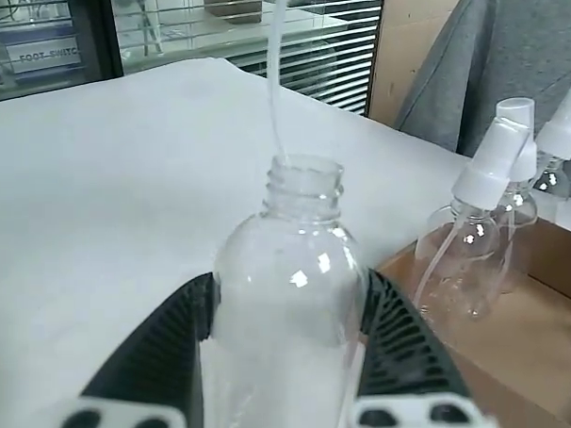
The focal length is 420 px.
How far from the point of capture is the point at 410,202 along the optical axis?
43.2 cm

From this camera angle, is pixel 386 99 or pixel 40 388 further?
pixel 386 99

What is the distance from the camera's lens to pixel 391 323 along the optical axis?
0.359 ft

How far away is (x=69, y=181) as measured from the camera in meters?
0.434

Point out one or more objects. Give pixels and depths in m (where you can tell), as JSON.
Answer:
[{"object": "cardboard box", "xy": [540, 276], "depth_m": 0.327}, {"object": "clear open-necked bottle", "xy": [290, 294]}]

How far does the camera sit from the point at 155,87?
66.9 centimetres

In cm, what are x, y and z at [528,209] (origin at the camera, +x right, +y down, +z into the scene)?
(14.9, -0.3, 25.9)

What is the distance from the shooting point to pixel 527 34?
42.4 cm

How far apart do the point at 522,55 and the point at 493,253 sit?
11.47 inches

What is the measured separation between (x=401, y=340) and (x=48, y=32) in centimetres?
71.2

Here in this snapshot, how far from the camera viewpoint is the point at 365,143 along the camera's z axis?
54.0 cm

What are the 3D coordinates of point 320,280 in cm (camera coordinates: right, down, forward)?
(1.1, 2.0, 12.6)

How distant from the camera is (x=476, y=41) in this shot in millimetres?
476

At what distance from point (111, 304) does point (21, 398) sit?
0.255 feet

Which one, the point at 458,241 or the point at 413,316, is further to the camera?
the point at 458,241

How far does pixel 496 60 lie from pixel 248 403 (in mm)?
469

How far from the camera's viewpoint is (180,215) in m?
0.396

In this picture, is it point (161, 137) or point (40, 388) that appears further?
point (161, 137)
